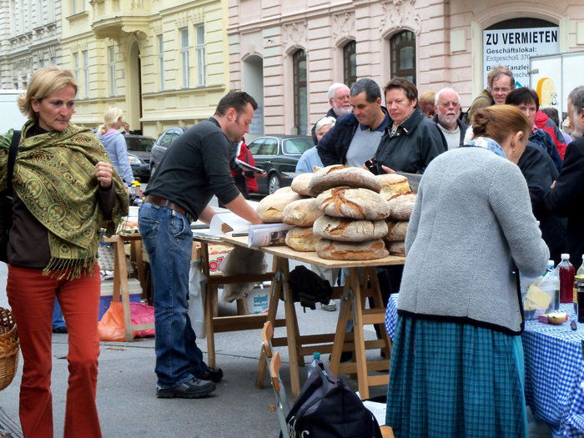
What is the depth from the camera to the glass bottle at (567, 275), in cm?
417.6
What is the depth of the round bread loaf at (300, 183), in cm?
545.3
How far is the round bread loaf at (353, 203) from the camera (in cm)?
479.3
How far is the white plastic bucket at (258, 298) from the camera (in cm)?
719.9
